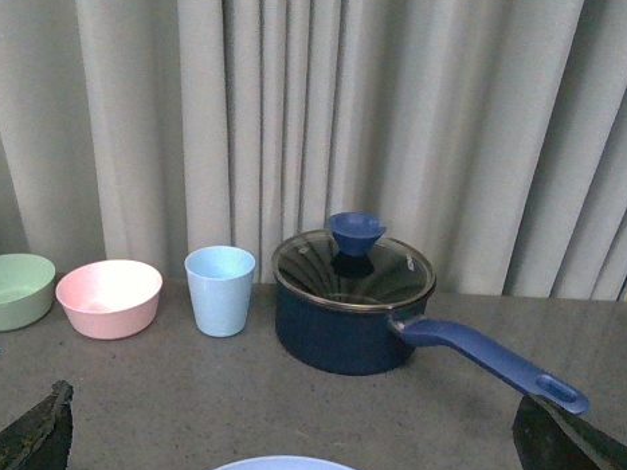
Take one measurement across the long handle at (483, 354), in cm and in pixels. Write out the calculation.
Physical size ≈ 15.9 cm
Edge pixels: (407, 321), (588, 400)
Size in the image = √((588 - 407)² + (400 - 321)²) = 197 px
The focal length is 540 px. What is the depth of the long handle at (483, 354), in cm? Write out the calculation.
Depth = focal length × physical size / size in the image = 540 × 15.9 / 197 = 43.6 cm
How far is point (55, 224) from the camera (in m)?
0.68
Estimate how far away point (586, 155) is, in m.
0.57
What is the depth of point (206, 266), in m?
0.61
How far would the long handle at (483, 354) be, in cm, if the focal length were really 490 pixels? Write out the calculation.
Depth = focal length × physical size / size in the image = 490 × 15.9 / 197 = 39.5 cm
